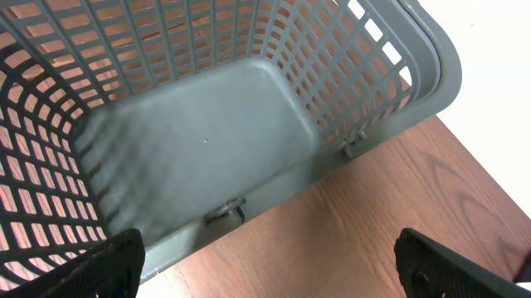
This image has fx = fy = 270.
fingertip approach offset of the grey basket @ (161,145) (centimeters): 32.7
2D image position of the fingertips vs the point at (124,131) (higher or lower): lower
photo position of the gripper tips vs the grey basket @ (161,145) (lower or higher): lower
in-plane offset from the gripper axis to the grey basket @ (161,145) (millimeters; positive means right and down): [-173, 115]
